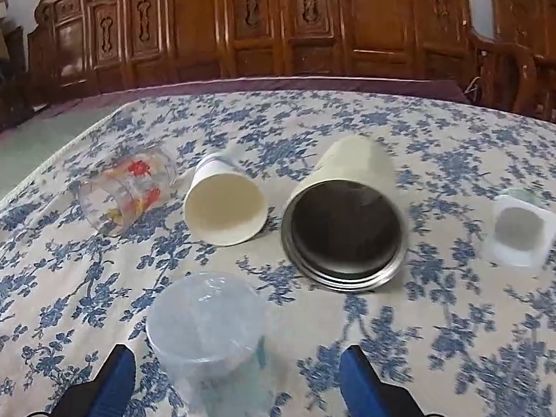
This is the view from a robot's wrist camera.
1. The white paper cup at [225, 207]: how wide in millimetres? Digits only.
70
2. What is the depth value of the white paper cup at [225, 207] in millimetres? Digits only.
305
